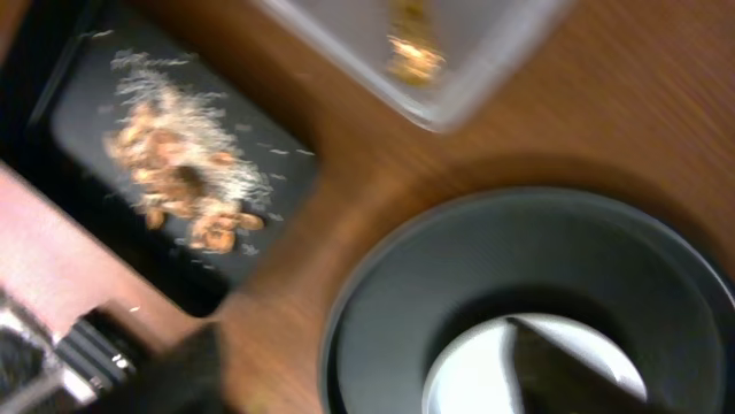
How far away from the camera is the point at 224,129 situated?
1.083 feet

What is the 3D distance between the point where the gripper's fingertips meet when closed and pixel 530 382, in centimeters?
3.9

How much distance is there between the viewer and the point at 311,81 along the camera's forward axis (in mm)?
316

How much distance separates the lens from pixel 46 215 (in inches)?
14.80

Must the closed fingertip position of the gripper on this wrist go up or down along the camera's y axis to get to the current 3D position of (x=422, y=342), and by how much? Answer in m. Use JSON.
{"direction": "down", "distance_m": 0.092}

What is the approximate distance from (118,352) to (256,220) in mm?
205

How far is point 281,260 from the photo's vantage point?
352 mm

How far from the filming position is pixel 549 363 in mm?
72

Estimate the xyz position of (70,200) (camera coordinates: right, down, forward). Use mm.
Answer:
(-278, -6, 344)

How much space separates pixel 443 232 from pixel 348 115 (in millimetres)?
130

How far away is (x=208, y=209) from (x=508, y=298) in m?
0.283

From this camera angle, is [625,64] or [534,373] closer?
[534,373]

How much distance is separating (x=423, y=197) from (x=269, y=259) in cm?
15.6

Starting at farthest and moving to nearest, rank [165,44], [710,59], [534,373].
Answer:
1. [165,44]
2. [710,59]
3. [534,373]

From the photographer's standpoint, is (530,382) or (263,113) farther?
(263,113)

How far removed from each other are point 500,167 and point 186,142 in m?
0.275

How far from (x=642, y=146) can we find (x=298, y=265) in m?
0.308

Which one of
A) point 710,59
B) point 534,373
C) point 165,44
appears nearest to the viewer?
point 534,373

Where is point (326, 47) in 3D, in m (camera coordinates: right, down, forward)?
(-0.035, -0.132, 0.308)

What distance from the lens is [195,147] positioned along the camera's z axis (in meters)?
0.334

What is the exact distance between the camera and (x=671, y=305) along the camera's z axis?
12.25 inches

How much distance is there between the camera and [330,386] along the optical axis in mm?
361

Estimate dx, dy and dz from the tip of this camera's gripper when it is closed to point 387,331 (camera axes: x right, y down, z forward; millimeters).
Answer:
(19, 83, 254)

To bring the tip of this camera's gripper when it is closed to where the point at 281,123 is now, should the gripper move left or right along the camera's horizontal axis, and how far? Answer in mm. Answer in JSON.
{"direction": "left", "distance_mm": 75}

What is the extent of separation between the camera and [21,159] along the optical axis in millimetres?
344

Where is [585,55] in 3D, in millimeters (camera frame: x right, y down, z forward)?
(168, -117, 287)

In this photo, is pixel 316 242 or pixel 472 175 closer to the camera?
pixel 472 175
